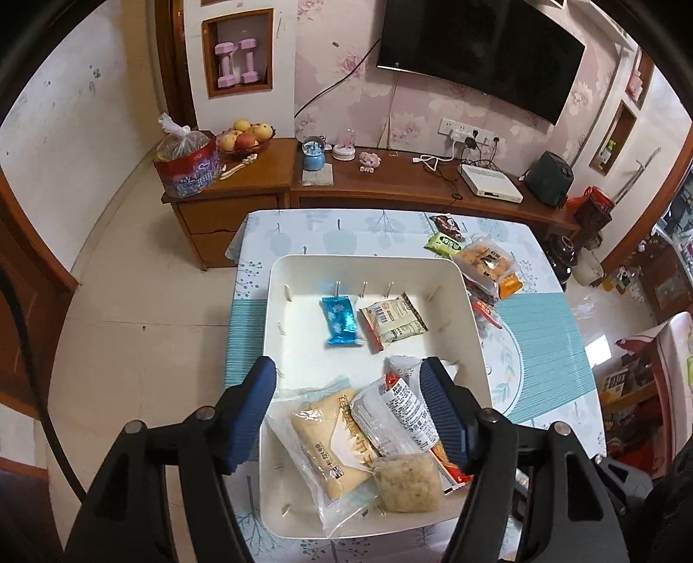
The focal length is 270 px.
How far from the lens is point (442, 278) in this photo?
36.4 centimetres

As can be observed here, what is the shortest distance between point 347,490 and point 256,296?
29.5cm

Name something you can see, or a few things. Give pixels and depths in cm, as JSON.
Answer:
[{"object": "patterned table", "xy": [542, 338], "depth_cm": 39.1}, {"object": "crumbly packet", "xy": [407, 483], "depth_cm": 21.4}]

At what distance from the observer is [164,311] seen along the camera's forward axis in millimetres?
1047

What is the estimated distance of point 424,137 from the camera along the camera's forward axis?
1.190 meters

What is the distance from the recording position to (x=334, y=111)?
41.69 inches

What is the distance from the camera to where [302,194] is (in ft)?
3.329

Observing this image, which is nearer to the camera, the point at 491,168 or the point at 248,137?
the point at 248,137

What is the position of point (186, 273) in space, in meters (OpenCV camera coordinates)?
(-0.787, -0.103, 1.168)

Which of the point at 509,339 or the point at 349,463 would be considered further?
the point at 509,339

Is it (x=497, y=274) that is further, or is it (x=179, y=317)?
(x=179, y=317)

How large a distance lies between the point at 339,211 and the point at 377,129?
3.100 ft

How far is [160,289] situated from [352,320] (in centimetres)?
119.6

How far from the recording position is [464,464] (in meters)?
0.064

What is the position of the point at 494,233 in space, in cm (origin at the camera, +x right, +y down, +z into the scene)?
(33.7, -13.6, 52.5)

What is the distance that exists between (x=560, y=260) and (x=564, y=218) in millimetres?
340

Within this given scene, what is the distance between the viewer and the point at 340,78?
0.908m

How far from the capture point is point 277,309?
0.335 meters
